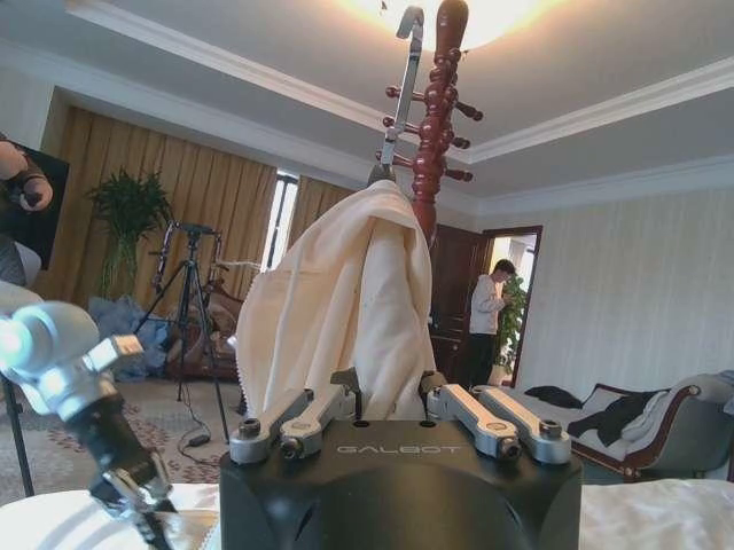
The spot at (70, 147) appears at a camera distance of 4.2 meters.
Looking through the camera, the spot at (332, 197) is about 5.6 meters away.
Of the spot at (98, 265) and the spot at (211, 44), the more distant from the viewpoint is the spot at (98, 265).
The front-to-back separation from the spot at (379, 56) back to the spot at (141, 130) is 1.5 meters.
